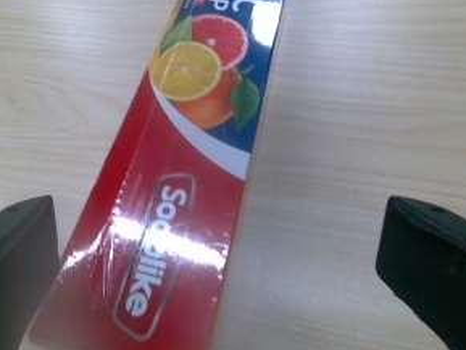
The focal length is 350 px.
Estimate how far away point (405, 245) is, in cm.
8.2
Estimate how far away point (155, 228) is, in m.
0.111
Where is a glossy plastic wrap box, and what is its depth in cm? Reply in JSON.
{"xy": [126, 313], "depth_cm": 10.0}
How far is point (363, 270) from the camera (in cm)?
15.1
